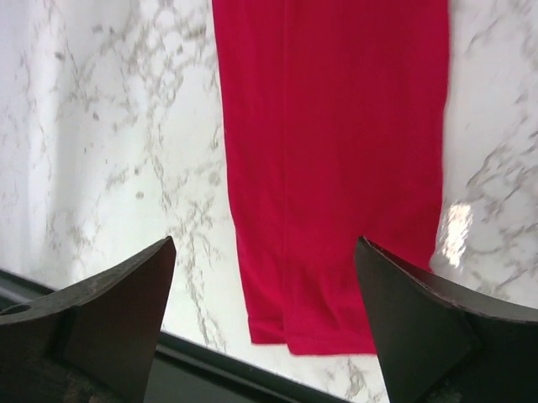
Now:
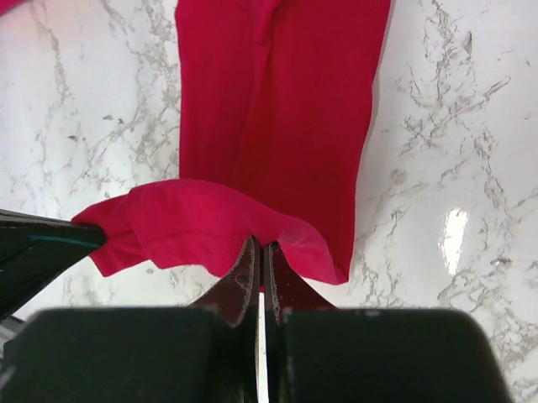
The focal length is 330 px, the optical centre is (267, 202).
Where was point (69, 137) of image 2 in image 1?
[56, 56]
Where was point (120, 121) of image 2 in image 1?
[111, 31]
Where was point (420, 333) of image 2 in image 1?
on the gripper
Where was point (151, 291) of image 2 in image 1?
[141, 219]
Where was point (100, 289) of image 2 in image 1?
[85, 223]
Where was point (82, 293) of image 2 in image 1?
[66, 231]
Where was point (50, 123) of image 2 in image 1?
[35, 45]
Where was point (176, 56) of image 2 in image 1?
out of view
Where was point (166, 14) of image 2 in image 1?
out of view
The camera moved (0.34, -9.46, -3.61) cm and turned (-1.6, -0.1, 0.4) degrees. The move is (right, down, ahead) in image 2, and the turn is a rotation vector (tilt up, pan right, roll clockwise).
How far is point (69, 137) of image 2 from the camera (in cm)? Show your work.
Match in image 1: (56, 56)
Lens distortion: small
With the camera's turn undone = (56, 56) rotated by (1.6, 0.1, -0.4) degrees = (53, 47)
Disparity in y = 47 - 137 = -90 px
Pixels from centre = 47 - 202 = -155 px
Depth = (focal length · move down - pixels from centre · move ahead) / disparity = (330 · (-9.46) - (-155) · (-3.61)) / (-90) = (-3121.8 - 559.55) / (-90) = -3681.35 / (-90) = 40.9 cm
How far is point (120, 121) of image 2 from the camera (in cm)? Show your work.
Match in image 1: (111, 31)
Lens distortion: small
With the camera's turn undone = (111, 31) rotated by (1.6, 0.1, -0.4) degrees = (108, 20)
Disparity in y = 20 - 121 = -101 px
Pixels from centre = 20 - 202 = -182 px
Depth = (focal length · move down - pixels from centre · move ahead) / disparity = (330 · (-9.46) - (-182) · (-3.61)) / (-101) = (-3121.8 - 657.02) / (-101) = -3778.82 / (-101) = 37.4 cm
